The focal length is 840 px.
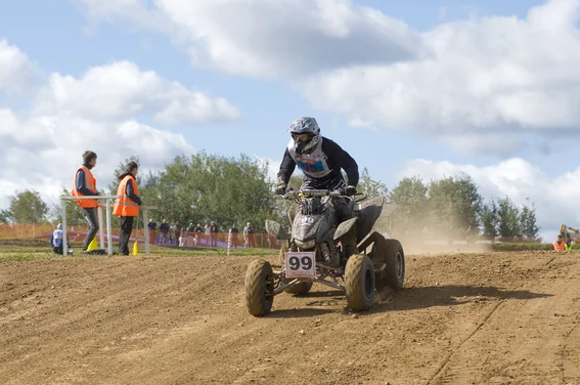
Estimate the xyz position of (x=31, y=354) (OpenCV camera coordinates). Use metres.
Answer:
(-3.27, 2.05, 10.63)

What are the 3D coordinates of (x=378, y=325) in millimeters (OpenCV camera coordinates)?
(1073, 1597, 10135)

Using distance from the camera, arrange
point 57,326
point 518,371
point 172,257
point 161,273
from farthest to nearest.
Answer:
point 172,257, point 161,273, point 57,326, point 518,371

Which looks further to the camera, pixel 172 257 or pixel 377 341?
pixel 172 257

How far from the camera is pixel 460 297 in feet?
38.2

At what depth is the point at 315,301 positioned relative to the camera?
1219cm

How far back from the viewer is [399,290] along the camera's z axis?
1262 centimetres

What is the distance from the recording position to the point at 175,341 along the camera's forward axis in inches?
413

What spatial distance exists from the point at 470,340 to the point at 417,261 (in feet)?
18.4

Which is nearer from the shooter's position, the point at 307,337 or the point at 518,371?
the point at 518,371

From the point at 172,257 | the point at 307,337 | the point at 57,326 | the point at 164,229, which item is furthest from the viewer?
the point at 164,229

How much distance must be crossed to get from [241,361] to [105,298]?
4791 mm

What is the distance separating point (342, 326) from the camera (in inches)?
405

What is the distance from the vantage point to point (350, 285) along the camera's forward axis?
419 inches

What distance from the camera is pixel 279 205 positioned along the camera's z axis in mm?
76752

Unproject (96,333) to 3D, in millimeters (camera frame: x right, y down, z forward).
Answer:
(-2596, 1889, 11303)

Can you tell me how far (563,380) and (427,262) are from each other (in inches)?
270

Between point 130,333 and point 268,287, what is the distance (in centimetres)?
192

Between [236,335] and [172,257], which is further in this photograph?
[172,257]

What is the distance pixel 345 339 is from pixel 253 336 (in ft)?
4.02

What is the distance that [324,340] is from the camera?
31.8ft

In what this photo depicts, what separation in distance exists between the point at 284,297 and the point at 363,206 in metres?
1.82

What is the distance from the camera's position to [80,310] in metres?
12.7
